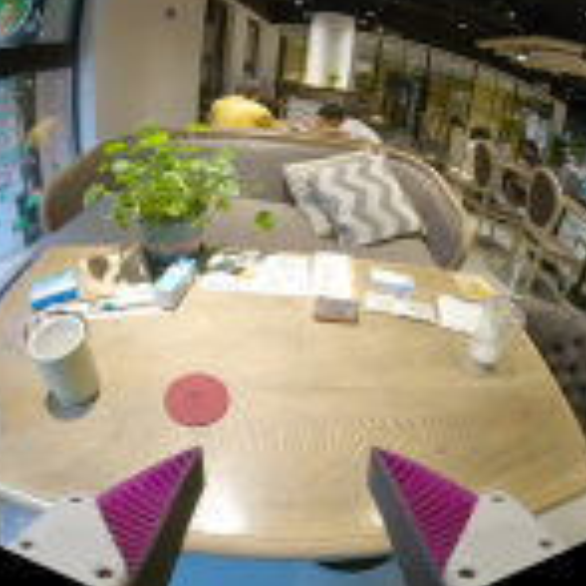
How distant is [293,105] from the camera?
3579 millimetres

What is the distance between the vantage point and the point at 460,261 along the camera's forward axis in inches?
48.62

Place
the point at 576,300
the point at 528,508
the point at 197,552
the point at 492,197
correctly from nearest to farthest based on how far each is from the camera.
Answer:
1. the point at 197,552
2. the point at 528,508
3. the point at 576,300
4. the point at 492,197

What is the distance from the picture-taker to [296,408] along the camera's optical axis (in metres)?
0.448

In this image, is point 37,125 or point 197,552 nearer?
point 197,552

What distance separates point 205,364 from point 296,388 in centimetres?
14.0

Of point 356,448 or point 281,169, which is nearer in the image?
point 356,448

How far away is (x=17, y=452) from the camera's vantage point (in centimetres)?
31.3

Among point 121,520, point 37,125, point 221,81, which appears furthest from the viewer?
point 221,81

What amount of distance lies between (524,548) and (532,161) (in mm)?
4687

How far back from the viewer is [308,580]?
0.778 m

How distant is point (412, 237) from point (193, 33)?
2.958m

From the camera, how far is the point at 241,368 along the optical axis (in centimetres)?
49.8

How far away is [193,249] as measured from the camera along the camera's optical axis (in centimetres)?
69.2

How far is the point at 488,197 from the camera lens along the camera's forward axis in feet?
8.761

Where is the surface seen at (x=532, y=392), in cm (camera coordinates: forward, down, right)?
(49.9, 16.9, 43.3)

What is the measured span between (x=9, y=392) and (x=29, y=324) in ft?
0.536

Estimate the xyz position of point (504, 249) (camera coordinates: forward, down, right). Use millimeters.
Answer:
(3045, -485, 2131)

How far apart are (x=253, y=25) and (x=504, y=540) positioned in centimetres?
632.9

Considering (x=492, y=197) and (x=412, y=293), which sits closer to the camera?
(x=412, y=293)

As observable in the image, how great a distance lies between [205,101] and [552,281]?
423.1 centimetres

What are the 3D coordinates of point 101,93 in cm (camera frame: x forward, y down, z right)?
(151.1, -116.8, -107.2)

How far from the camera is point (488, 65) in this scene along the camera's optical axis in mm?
4556
